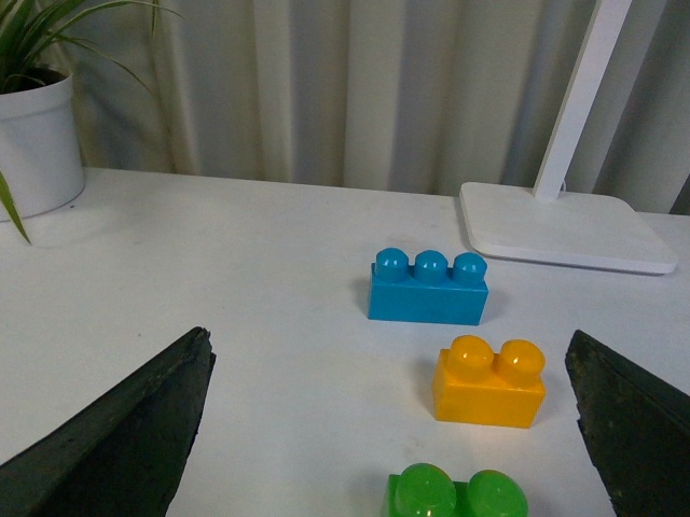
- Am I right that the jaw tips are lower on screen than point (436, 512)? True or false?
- False.
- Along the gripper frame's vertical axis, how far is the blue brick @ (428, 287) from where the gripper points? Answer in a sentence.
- The TCP, moving up or down in the gripper's frame to center on the blue brick @ (428, 287), needs to go 124 mm down.
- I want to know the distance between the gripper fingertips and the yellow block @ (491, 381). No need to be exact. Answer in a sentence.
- I estimate 194 mm.
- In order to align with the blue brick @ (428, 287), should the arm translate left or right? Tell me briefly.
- right
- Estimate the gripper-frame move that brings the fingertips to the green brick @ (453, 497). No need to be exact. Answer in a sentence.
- I'd say 39 mm right, 121 mm down and 36 mm forward.
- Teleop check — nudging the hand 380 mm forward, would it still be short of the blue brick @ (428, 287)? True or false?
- false
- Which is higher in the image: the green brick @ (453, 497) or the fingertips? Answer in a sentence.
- In the image, the fingertips appear higher than the green brick @ (453, 497).
